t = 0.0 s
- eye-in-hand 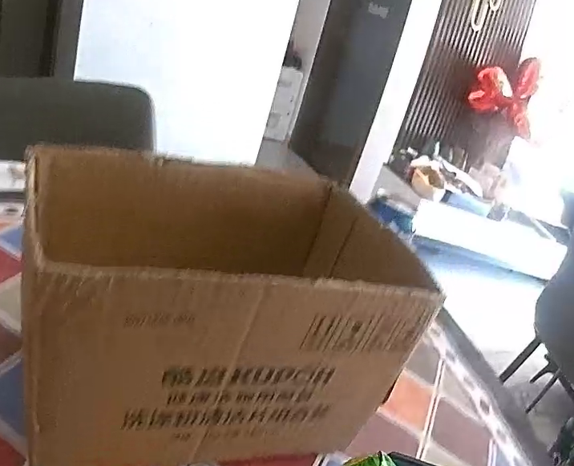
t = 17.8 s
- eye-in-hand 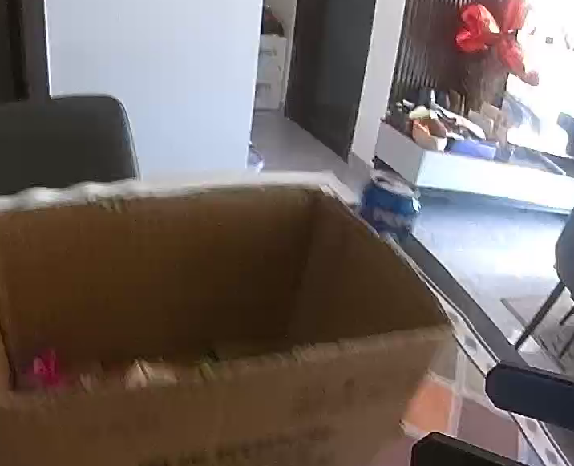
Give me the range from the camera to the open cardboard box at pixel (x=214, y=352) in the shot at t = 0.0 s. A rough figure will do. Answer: Maybe 0.2 m.
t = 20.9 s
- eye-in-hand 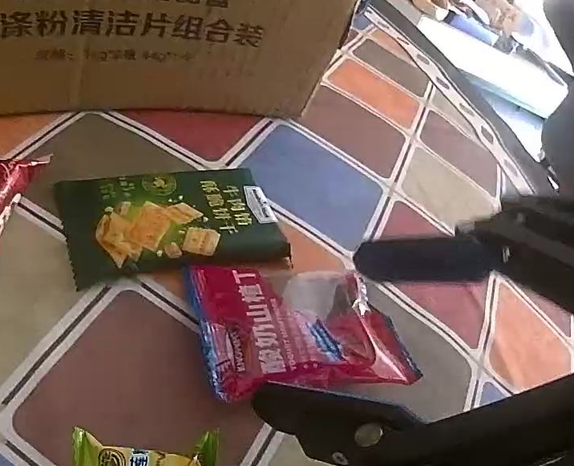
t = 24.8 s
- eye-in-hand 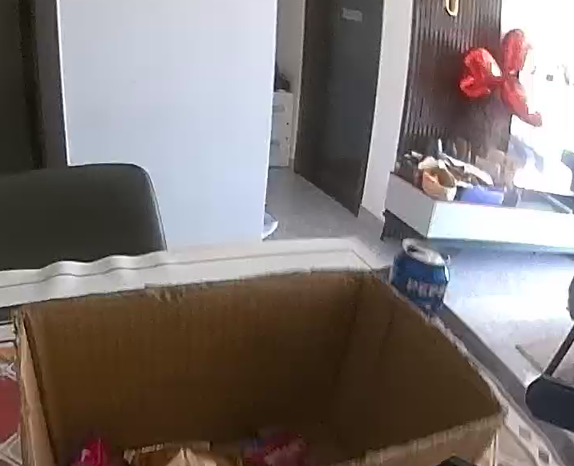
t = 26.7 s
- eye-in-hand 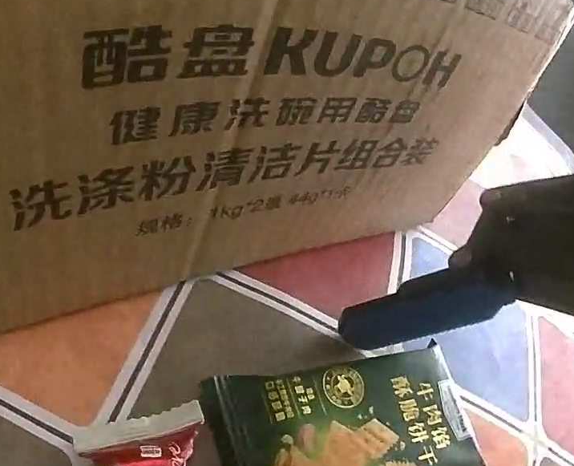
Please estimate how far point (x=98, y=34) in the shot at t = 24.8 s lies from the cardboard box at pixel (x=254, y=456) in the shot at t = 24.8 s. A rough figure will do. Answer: About 1.2 m, straight-line.
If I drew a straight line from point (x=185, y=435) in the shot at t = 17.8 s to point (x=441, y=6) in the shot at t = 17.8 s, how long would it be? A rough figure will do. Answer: roughly 2.7 m
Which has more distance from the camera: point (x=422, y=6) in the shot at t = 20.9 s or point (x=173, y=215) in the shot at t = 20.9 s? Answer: I'd go with point (x=422, y=6) in the shot at t = 20.9 s.
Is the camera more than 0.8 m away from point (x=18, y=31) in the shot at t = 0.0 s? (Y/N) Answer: Y.
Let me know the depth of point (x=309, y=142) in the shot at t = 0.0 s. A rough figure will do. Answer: 3.7 m.
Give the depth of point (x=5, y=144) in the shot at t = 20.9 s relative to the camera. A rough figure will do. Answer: Depth: 0.2 m.
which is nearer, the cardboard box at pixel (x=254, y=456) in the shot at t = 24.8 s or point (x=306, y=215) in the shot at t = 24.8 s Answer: The cardboard box at pixel (x=254, y=456) in the shot at t = 24.8 s sits closer.
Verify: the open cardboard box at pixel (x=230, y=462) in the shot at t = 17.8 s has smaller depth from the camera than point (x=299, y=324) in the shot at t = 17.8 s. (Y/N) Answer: Y.
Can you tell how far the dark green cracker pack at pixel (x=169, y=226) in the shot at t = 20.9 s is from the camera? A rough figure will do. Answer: The camera is 0.2 m from the dark green cracker pack at pixel (x=169, y=226) in the shot at t = 20.9 s.
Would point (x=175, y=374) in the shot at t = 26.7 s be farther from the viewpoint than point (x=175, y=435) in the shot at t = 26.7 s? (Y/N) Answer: Y.
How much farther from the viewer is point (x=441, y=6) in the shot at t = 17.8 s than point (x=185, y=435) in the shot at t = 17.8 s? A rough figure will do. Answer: 2.2 m more distance.
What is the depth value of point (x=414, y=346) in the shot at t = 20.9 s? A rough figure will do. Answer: Maybe 0.2 m.
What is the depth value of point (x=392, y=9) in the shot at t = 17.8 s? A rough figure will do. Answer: Point (x=392, y=9) in the shot at t = 17.8 s sits about 2.4 m away.
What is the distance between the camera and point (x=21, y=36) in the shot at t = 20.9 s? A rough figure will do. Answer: I'd say 0.2 m.
